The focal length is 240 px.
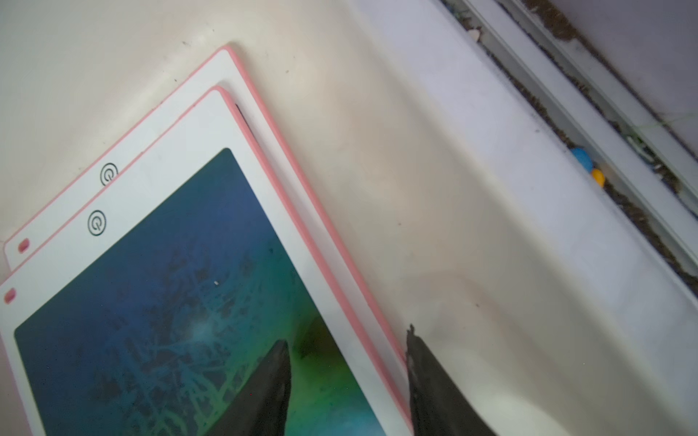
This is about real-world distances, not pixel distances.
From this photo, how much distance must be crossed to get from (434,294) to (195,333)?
0.110 meters

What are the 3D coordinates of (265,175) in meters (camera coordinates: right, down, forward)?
(-0.035, -0.016, 0.109)

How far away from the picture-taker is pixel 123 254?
12.3cm

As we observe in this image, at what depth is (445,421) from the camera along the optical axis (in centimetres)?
5.9

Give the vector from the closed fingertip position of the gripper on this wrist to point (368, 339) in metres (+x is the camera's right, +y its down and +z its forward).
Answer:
(0.009, -0.002, 0.006)

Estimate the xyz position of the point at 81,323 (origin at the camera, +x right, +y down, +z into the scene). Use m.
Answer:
(-0.135, 0.053, 0.126)

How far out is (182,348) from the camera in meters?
0.115

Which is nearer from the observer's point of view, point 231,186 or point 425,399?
point 425,399

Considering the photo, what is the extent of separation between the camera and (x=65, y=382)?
0.414ft

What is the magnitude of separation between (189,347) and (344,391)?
0.074 metres

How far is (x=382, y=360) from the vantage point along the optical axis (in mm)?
100

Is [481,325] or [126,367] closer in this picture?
[481,325]

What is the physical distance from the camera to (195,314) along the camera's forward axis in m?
0.114

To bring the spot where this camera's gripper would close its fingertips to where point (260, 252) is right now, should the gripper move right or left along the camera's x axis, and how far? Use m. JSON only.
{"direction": "left", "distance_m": 0.038}

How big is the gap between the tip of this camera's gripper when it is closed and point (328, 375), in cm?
1.6

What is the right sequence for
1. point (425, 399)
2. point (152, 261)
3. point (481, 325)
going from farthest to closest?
1. point (152, 261)
2. point (481, 325)
3. point (425, 399)

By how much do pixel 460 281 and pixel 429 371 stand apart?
3.8 centimetres

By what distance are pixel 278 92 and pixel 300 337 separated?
104 millimetres

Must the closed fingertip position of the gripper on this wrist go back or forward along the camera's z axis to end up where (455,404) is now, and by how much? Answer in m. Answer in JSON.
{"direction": "back", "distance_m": 0.032}

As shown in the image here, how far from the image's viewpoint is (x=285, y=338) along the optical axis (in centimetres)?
10.6

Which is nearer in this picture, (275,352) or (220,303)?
(275,352)

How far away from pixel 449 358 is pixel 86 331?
0.177 meters

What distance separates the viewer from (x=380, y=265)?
0.353 ft

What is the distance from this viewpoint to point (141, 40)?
0.428ft

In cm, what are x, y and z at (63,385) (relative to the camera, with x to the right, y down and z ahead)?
(-14.5, 8.3, 12.6)

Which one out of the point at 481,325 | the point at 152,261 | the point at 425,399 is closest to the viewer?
the point at 425,399

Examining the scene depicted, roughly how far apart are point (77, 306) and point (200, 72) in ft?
0.424
